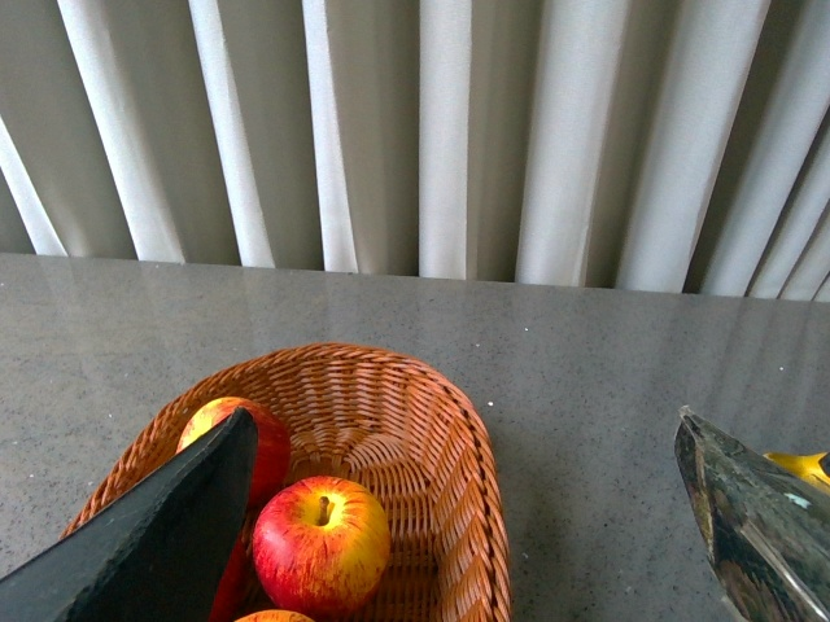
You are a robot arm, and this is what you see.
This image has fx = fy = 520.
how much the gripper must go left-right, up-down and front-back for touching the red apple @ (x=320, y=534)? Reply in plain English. 5.5 centimeters left, 15.5 centimeters down and 9.4 centimeters forward.
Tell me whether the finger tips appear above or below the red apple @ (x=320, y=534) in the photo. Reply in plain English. The finger tips appear above the red apple @ (x=320, y=534) in the photo.
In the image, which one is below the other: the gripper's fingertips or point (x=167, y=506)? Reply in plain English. In the image, point (x=167, y=506) is below the gripper's fingertips.
